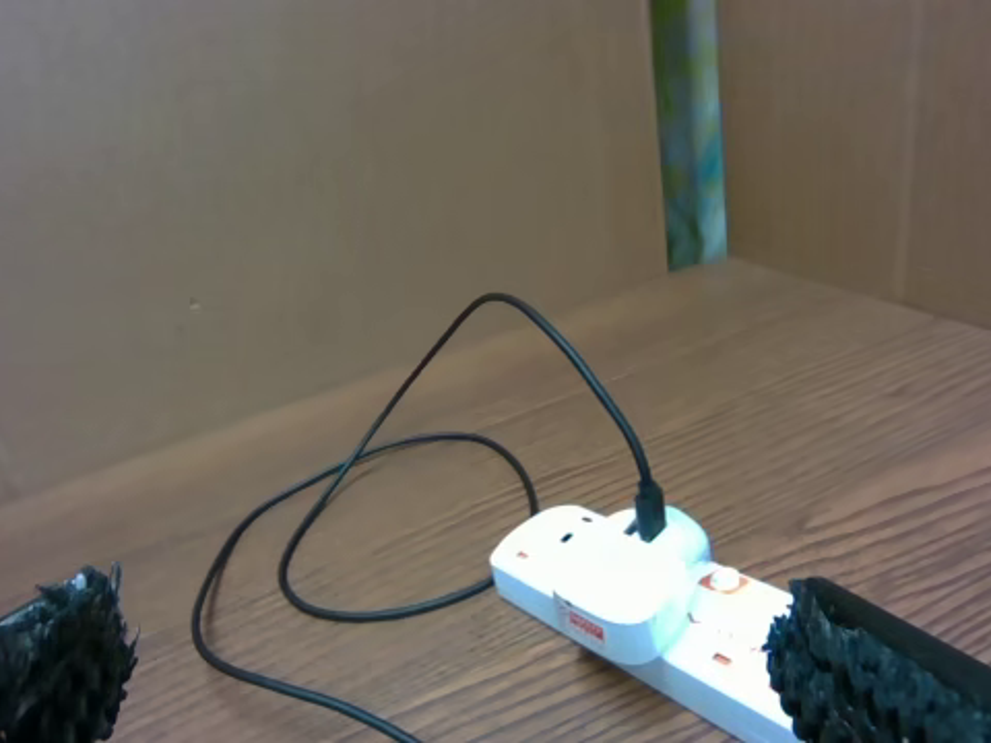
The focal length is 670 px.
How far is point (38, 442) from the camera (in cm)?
57.0
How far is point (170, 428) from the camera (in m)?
0.60
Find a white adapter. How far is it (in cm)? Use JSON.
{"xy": [657, 607], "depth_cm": 26.7}
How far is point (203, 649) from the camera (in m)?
0.36
